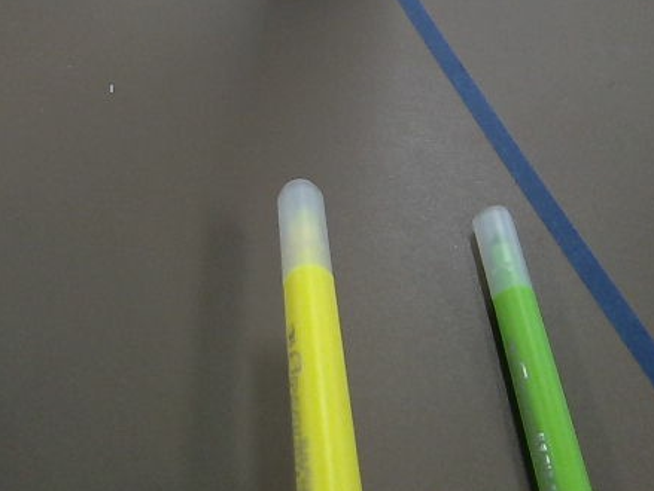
Query: For this image, is pixel (154,433) less than 24 in away from the camera? Return a boolean.
Result: True
Query: Estimate the distance that separates pixel (5,399) and pixel (124,368). Reply in plain English.
Result: The distance is about 1.8 in.
Query: what's the real distance pixel (301,18) to pixel (402,335)
Reply in plain English.
Result: About 7.3 in apart.
